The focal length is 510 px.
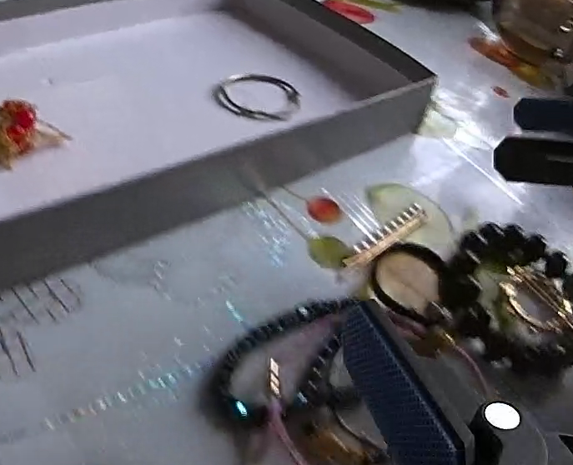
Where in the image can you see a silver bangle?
(257, 97)

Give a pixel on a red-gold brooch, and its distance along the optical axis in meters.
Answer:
(17, 131), 0.209 meters

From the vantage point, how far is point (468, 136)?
1.078 feet

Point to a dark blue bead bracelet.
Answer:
(263, 354)

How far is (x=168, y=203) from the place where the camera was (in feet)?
0.64

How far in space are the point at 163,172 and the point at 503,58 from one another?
0.41 m

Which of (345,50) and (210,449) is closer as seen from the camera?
(210,449)

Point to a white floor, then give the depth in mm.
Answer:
(175, 72), 300 mm

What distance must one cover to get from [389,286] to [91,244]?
0.408 feet

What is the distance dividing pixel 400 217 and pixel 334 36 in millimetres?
160

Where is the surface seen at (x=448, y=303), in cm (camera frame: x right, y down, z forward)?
(7.3, 3.2, 21.9)

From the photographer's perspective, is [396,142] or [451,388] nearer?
[451,388]

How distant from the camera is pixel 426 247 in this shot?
0.795 ft

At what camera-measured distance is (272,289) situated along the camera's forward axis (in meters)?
0.20

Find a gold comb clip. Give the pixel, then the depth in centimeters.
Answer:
(382, 242), 23.6 centimeters

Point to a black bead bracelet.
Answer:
[555, 279]

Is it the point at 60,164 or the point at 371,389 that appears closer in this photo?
the point at 371,389

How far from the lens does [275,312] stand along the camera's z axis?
7.75 inches

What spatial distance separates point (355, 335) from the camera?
0.380 feet

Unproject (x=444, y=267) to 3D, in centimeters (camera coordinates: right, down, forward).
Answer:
(7.4, 1.7, 23.2)

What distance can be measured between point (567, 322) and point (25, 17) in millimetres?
355

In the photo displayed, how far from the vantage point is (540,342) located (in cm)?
21.2

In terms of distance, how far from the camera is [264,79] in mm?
314
